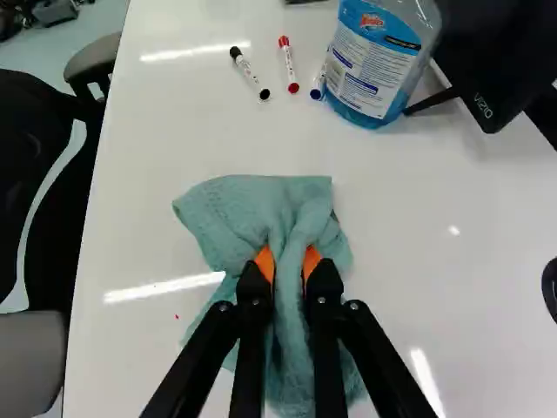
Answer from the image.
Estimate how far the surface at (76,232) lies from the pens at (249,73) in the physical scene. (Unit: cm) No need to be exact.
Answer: About 51 centimetres.
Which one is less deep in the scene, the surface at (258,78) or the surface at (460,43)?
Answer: The surface at (460,43).
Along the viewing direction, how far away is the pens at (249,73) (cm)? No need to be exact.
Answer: About 31 centimetres.
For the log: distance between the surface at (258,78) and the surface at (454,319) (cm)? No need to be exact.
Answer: About 37 centimetres.
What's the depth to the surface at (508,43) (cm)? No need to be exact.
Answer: About 18 centimetres.
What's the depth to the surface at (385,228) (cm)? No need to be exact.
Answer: About 23 centimetres.
